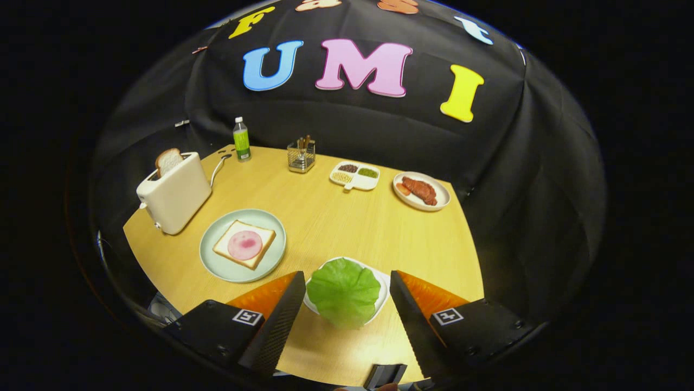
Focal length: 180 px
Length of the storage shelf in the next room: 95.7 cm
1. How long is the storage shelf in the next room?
The storage shelf in the next room is 95.7 cm long.
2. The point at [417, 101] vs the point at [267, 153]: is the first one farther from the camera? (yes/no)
no
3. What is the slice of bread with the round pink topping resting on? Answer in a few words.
A pale green plate
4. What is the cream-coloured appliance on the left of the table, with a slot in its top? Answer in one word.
Toaster
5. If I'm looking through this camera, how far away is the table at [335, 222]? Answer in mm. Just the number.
422
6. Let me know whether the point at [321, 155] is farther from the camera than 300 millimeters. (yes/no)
yes
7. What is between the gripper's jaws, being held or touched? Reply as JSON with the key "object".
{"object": "green lettuce leaf"}
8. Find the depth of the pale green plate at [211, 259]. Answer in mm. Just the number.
251
